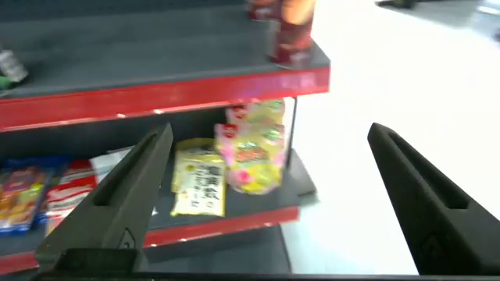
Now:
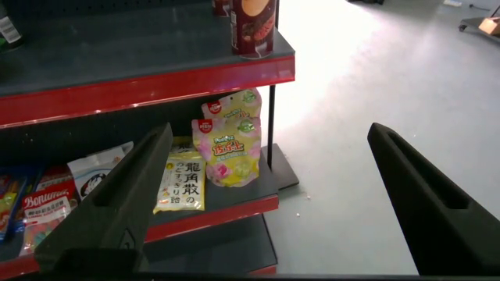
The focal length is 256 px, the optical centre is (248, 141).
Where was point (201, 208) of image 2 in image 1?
[221, 213]
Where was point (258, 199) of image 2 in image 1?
[279, 209]
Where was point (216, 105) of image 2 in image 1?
[241, 110]
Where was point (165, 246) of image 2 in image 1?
[179, 246]
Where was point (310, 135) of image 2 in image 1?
[331, 143]
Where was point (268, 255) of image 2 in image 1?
[281, 265]
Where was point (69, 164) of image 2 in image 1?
[92, 159]
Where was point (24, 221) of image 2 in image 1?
[47, 213]
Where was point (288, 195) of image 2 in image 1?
[305, 203]
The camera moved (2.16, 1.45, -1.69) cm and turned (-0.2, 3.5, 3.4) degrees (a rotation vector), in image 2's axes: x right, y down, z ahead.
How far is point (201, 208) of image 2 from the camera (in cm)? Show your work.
Same point in image 1: (221, 213)
Lens distortion: small
Corrected for the turn = (221, 213) rotated by (0.2, -3.5, -3.4) degrees = (209, 215)
Parallax in x = 209 - 201 = 8 px, too small to triangulate
Depth: about 67.6 cm
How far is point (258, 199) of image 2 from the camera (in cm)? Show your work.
Same point in image 1: (279, 209)
Lens distortion: small
Corrected for the turn = (279, 209) rotated by (0.2, -3.5, -3.4) degrees = (267, 206)
Parallax in x = 267 - 258 = 9 px, too small to triangulate
Depth: about 70.8 cm
